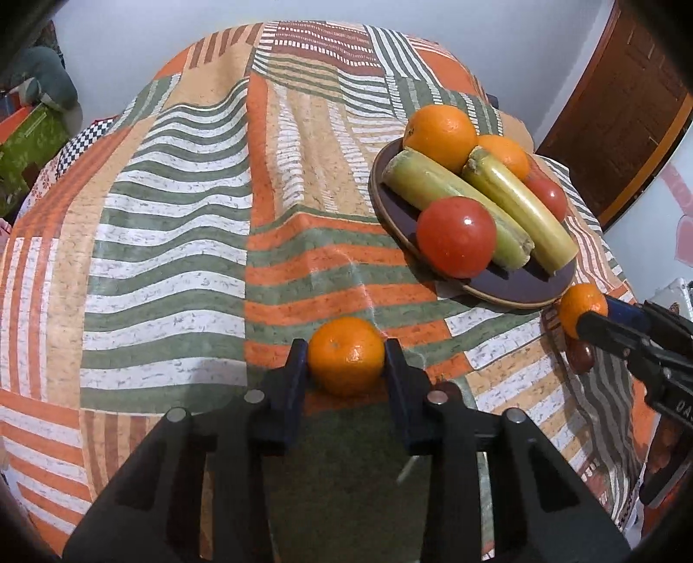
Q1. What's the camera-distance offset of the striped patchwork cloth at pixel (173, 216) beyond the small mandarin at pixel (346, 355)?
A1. 5.3 centimeters

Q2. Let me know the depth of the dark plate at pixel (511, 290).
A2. 15.0 centimeters

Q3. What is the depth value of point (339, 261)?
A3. 14.1 centimeters

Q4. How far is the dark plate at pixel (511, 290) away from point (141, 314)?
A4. 22.3 centimeters

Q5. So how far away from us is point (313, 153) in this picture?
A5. 19.2 centimeters

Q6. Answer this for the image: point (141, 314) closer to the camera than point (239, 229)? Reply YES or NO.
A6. YES

